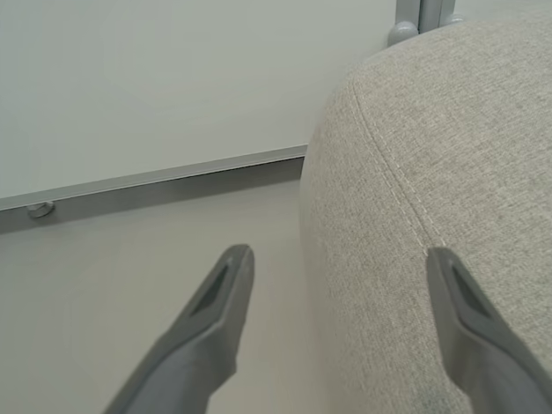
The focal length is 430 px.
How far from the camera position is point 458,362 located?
0.262 ft

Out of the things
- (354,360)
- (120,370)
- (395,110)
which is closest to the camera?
(354,360)

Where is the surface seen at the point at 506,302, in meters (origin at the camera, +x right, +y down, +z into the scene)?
(0.079, 0.033, 0.138)

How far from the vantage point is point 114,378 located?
0.504m

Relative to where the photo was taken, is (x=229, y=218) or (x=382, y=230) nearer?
(x=382, y=230)

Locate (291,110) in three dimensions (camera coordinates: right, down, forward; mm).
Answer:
(23, -133, 603)

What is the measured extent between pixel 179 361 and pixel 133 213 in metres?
0.660

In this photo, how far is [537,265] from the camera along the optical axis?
5.47 inches

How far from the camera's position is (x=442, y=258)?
9.7 cm

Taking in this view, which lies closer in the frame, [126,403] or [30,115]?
[126,403]

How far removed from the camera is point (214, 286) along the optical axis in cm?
9.5

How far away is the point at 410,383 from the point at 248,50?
18.49 inches

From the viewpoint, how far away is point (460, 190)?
6.87 inches

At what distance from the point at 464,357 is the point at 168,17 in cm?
51.5

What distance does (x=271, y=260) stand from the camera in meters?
0.593

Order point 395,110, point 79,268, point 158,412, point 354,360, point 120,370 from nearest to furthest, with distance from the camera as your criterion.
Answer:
point 158,412 < point 354,360 < point 395,110 < point 120,370 < point 79,268

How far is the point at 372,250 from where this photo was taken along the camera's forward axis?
0.198 metres

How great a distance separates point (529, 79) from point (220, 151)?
479 millimetres

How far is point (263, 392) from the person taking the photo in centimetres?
46.4

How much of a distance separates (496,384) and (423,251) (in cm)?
10.8

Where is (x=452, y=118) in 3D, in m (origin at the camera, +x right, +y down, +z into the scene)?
(0.085, -0.043, 0.202)

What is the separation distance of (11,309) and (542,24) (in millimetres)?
670

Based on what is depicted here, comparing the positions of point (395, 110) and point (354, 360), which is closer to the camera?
point (354, 360)
